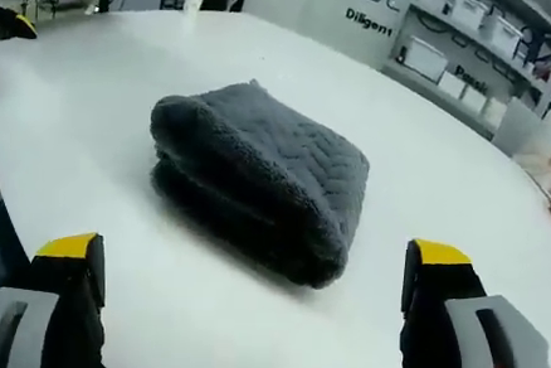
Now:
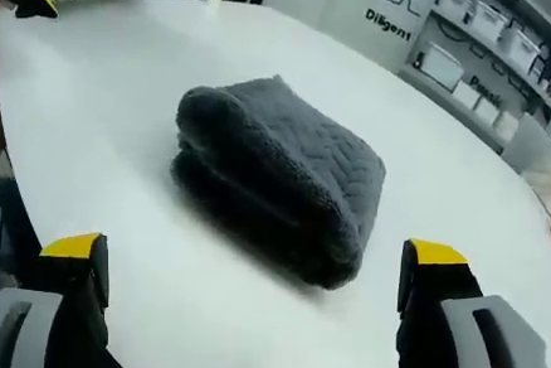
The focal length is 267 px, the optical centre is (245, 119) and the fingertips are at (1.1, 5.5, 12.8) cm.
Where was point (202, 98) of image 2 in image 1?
[173, 106]
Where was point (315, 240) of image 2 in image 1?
[296, 239]
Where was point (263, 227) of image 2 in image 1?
[244, 230]
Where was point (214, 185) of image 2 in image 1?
[193, 193]
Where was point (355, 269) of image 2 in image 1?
[340, 266]
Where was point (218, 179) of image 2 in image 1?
[196, 186]
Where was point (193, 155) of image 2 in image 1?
[170, 165]
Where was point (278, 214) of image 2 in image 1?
[254, 215]
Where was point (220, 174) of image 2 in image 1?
[197, 181]
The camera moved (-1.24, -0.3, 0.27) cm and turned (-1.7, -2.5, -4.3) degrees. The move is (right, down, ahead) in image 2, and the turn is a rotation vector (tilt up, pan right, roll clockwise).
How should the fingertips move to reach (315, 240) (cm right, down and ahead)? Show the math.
In image 1: (296, 239)
Lens distortion: too large to triangulate
Depth by eye ≈ 17.0 cm
Right of the camera ≈ 4.9 cm
Down from the camera ≈ 8.5 cm
From the fingertips = (right, down, depth) − fingertips = (4.9, 8.5, 17.0) − (1.1, 5.5, 12.8) = (3.8, 3.0, 4.2) cm
Between the fingers? no
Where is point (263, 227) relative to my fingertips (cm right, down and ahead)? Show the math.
In image 1: (244, 230)
Lens distortion: too large to triangulate
Depth by eye ≈ 19.4 cm
Right of the camera ≈ 1.4 cm
Down from the camera ≈ 8.3 cm
From the fingertips = (right, down, depth) − fingertips = (1.4, 8.3, 19.4) − (1.1, 5.5, 12.8) = (0.3, 2.8, 6.6) cm
Between the fingers? no
